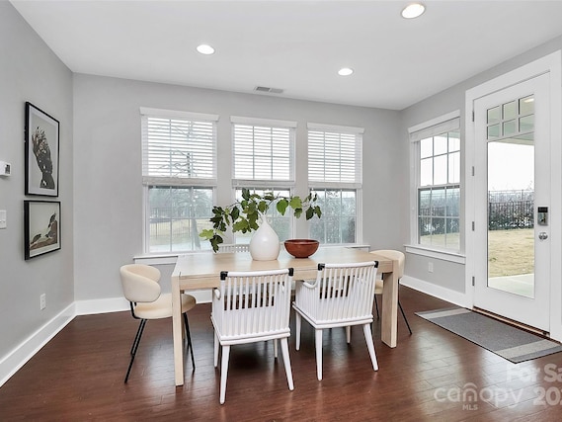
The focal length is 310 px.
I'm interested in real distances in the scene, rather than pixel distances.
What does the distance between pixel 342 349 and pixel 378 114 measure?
11.9 ft

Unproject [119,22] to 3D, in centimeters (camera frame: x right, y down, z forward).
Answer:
(-135, -158, 262)

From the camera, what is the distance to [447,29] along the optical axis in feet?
8.62

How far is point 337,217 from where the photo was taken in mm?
4666

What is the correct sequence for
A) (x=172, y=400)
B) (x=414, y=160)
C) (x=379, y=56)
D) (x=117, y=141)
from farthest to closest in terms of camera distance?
(x=414, y=160)
(x=117, y=141)
(x=379, y=56)
(x=172, y=400)

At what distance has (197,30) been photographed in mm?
2704

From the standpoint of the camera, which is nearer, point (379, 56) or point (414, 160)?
point (379, 56)

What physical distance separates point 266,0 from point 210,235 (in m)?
2.06

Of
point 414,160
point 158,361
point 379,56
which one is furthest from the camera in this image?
point 414,160

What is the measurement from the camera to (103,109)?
3676 mm

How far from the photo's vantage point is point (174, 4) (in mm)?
2371

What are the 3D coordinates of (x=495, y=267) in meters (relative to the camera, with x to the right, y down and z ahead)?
(2.39, 0.63, 3.33)

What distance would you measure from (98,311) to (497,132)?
498 cm

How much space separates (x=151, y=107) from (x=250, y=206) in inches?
83.8

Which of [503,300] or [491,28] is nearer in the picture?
[491,28]

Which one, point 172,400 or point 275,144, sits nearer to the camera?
point 172,400

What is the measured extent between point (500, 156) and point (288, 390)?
320 cm

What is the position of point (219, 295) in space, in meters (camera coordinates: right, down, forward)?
(-0.40, 0.56, 2.05)

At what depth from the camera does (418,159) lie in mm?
4626

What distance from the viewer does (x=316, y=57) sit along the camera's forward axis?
3.18 meters

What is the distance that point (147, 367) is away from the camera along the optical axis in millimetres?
2408

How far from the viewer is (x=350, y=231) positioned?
15.5 feet

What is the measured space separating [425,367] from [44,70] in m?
4.19
